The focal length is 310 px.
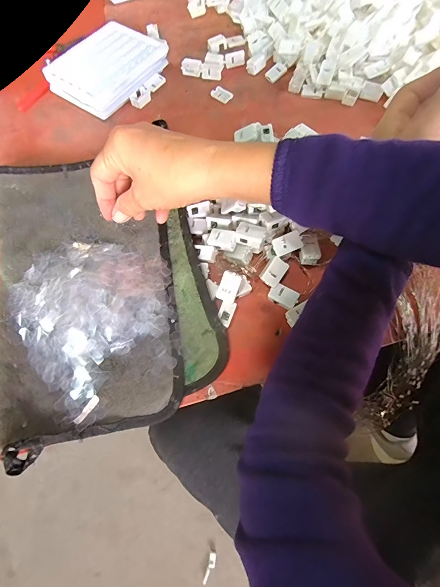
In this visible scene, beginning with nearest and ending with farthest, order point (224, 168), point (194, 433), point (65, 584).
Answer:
point (224, 168) → point (194, 433) → point (65, 584)

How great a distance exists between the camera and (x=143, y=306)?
0.289m

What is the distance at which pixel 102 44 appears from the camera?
416 mm

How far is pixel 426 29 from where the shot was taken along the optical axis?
0.374 m

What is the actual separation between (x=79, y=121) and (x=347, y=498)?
48.7cm

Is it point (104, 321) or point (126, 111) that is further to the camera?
point (126, 111)

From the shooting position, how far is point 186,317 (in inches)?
11.55

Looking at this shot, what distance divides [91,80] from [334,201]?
365 mm

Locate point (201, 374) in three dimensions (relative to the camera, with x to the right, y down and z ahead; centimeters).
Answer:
(-1.6, 7.2, 27.5)

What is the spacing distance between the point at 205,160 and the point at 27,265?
0.217 m

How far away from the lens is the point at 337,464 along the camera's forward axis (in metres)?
0.221

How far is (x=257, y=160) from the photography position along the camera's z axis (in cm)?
20.5

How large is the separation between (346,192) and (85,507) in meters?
0.842

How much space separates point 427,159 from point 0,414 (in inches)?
14.28

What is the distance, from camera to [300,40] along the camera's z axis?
0.401 metres

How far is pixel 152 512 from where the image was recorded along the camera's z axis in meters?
0.718

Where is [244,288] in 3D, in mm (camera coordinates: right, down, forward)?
(24, -5, 294)

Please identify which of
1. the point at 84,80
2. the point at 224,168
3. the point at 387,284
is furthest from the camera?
the point at 84,80

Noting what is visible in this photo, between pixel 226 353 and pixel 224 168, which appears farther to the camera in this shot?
pixel 226 353

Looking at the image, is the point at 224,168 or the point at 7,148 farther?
the point at 7,148

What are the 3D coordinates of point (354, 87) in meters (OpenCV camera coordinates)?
(0.170, -0.259, 0.389)

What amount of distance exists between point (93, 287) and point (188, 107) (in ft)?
0.915

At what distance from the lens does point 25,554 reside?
66.7 cm
